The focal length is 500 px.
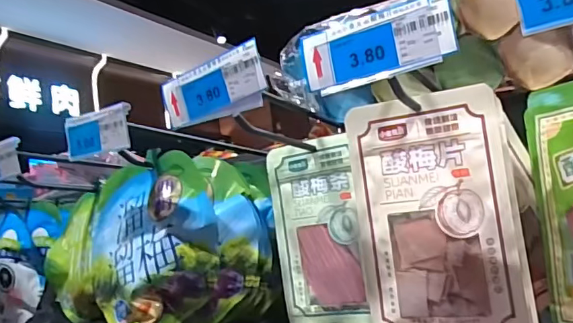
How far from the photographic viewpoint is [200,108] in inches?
15.87

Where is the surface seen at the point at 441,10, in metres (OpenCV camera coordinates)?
(0.094, -0.091, 0.304)

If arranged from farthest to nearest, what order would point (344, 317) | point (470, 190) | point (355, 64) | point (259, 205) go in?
point (259, 205)
point (344, 317)
point (470, 190)
point (355, 64)

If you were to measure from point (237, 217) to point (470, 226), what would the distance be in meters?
0.232

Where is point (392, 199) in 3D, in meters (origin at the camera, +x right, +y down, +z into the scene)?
(0.083, 0.030, 0.394)

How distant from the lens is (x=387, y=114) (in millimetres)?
401

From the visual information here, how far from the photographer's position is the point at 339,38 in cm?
33.5

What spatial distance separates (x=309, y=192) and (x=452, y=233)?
7.11 inches

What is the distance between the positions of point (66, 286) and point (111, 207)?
0.193 meters

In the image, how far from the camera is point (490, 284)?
0.362m

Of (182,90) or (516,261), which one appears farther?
(182,90)

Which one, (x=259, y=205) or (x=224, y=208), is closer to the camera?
(x=224, y=208)

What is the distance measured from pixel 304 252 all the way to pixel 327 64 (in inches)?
9.43

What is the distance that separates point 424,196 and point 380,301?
89 millimetres

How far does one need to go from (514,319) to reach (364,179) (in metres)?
0.148

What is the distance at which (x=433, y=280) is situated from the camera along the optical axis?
0.376 m

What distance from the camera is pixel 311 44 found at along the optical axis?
34.3cm

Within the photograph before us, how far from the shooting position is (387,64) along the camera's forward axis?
322 mm

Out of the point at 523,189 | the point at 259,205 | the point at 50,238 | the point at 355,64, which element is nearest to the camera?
the point at 355,64

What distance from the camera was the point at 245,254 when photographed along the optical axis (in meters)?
0.498

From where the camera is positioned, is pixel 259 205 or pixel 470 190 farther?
pixel 259 205

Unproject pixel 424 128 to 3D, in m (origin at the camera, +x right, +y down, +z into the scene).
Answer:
(0.107, -0.025, 0.390)

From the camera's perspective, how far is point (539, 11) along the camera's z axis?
0.918ft
